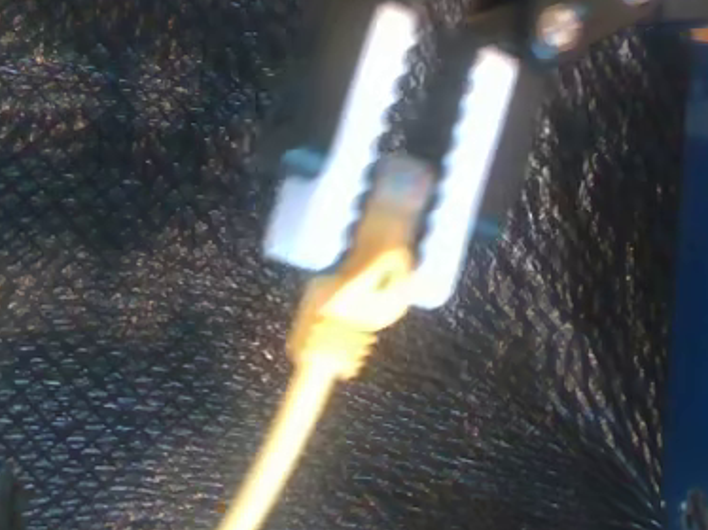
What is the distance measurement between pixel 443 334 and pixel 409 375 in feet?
0.09

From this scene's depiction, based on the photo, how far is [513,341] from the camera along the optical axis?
0.56 m

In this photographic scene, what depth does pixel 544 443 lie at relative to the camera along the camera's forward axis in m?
0.55

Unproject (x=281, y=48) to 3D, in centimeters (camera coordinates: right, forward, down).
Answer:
(-3.4, 53.9, -10.2)

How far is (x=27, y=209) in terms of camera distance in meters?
0.50

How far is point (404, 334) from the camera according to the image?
1.778 ft

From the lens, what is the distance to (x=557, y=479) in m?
0.55

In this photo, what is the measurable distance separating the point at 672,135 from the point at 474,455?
0.20m

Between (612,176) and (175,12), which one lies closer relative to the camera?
(175,12)

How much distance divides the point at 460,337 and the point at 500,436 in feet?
0.16

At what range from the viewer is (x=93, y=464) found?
49.6cm

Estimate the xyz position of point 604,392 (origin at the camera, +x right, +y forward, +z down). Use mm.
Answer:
(123, 566, 62)

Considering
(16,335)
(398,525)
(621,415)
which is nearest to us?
(16,335)

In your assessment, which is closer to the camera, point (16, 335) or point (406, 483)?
point (16, 335)

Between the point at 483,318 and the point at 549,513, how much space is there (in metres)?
0.10

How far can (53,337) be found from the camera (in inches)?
19.62

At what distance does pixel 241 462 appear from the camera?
0.51m

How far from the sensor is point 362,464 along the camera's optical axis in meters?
0.53

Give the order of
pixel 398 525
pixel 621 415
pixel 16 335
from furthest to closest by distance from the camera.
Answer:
pixel 621 415, pixel 398 525, pixel 16 335

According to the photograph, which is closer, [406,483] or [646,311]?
[406,483]

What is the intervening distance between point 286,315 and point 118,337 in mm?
76

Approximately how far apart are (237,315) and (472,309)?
4.47 inches

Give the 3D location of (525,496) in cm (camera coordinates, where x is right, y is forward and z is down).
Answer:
(8.1, 54.6, 10.9)
